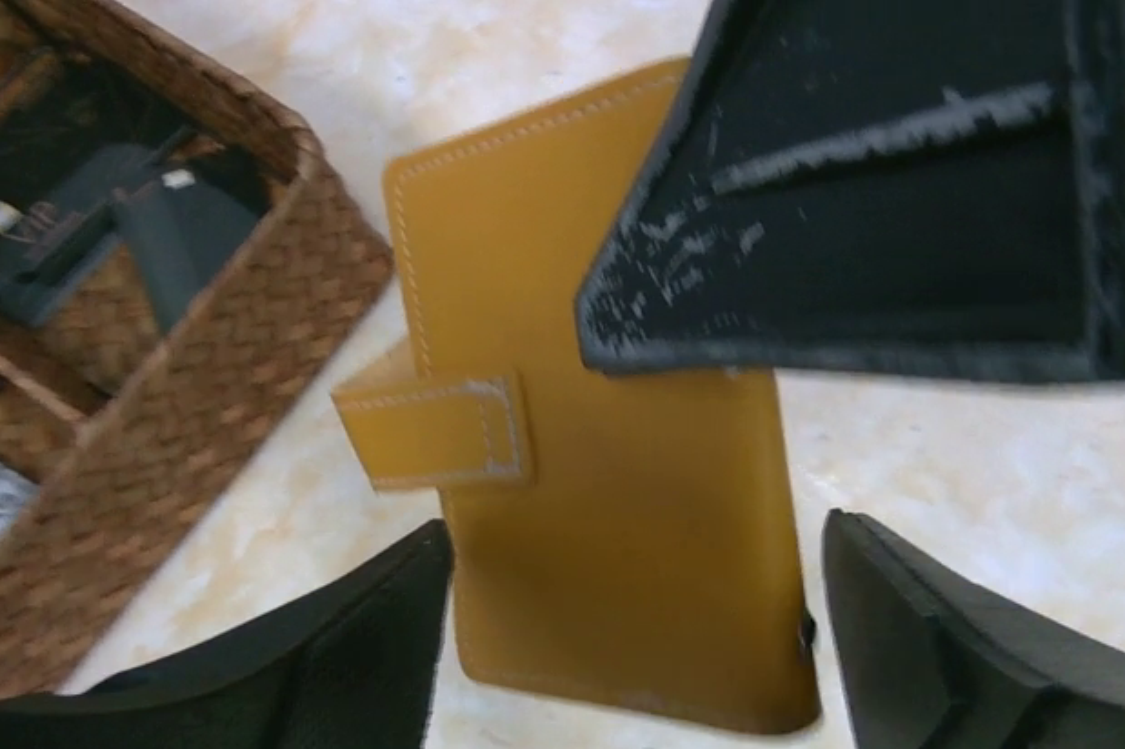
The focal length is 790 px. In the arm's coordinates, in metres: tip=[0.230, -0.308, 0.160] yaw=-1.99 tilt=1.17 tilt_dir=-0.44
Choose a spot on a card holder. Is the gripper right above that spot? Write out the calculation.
Card holder: at (611, 479)
Going straight down, the gripper lands at: (649, 534)
Offset right in the image ≈ -0.007 m
Offset up in the image ≈ 0.006 m
Image right, in the arm's axes = (cos(yaw), sin(yaw)) = (cos(-1.99), sin(-1.99)) = (-0.407, -0.913)
Image up, in the arm's axes = (-sin(yaw), cos(yaw)) = (0.913, -0.407)
Move = offset right * image right + offset up * image up = -0.007 * (-0.407, -0.913) + 0.006 * (0.913, -0.407) = (0.008, 0.004) m
Goal = tip + move = (0.230, -0.308) + (0.008, 0.004) = (0.238, -0.304) m
Length of the move = sqrt(0.008^2 + 0.004^2) = 0.009 m
Lined up (within 0.02 m)? 0.009 < 0.02, so yes
